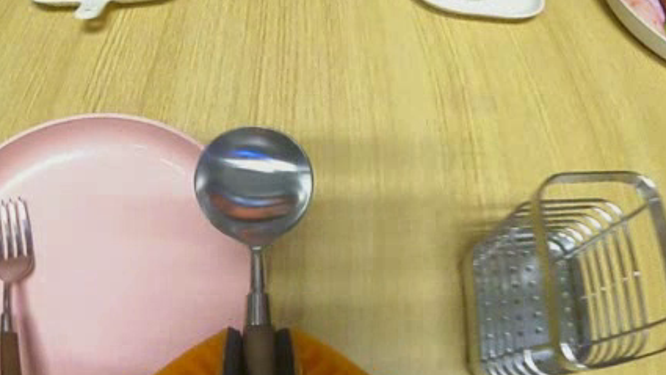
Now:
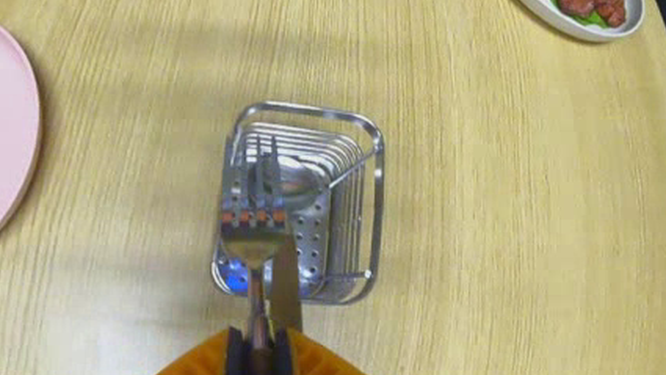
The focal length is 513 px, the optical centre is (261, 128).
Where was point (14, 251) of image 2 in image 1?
out of view
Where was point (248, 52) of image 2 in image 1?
[448, 136]
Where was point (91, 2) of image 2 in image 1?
[266, 97]
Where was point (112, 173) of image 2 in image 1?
[345, 281]
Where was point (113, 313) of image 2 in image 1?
out of view
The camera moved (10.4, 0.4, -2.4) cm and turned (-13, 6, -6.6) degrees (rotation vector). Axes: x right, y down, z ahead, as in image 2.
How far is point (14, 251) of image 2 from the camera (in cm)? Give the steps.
In image 1: out of view, so can't triangulate
Depth by eye ~ 28.6 cm
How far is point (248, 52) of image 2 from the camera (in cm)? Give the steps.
In image 1: (448, 136)
Lens distortion: too large to triangulate
Depth by eye ~ 36.4 cm
